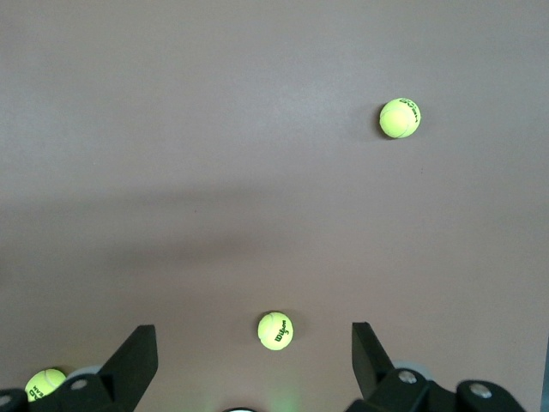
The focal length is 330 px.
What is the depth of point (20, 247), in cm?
62.0
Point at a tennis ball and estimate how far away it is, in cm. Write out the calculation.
Location: (401, 116)
Opposite edges: (380, 118), (420, 118)
Span in pixels = 420 − 380 = 40 px
Real span ≈ 6.5 cm
Depth = focal length × real span ÷ span in pixels = 330 × 6.5 ÷ 40 = 53.6 cm
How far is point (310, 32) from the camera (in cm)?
56.8
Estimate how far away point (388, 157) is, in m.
0.617
